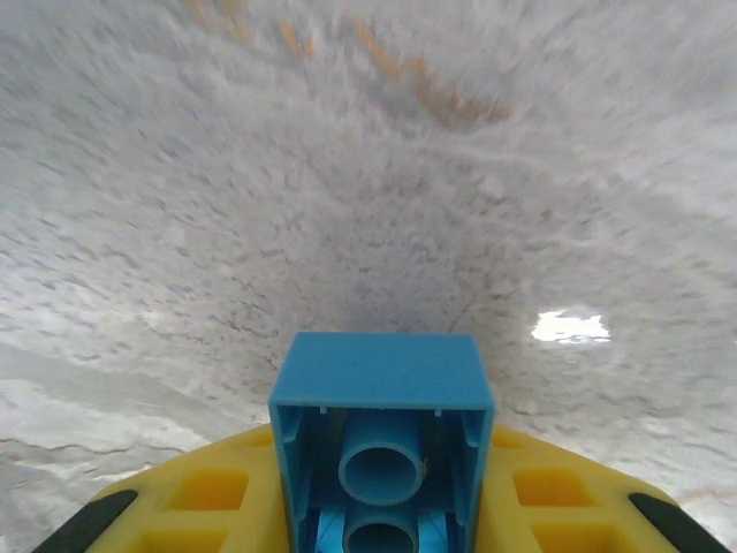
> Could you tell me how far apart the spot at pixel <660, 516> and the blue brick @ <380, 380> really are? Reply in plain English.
Best guess: 3.9 centimeters.
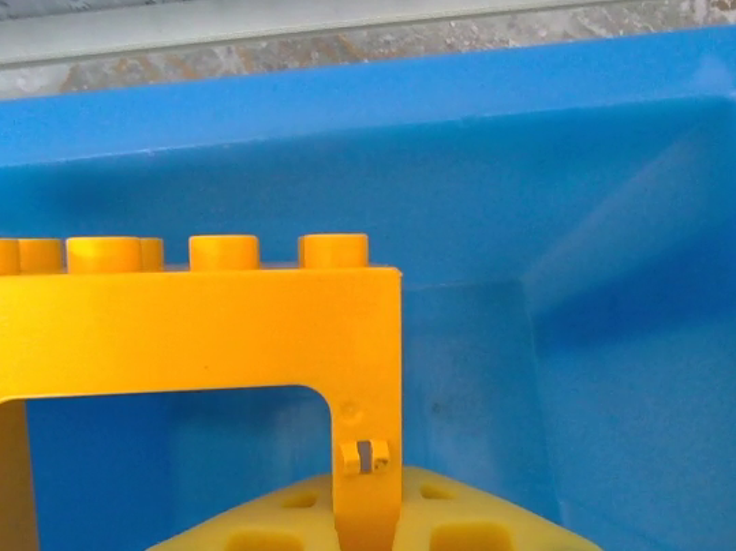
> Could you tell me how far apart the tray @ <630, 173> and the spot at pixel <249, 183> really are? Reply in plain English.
Best guess: 7.1 centimeters.
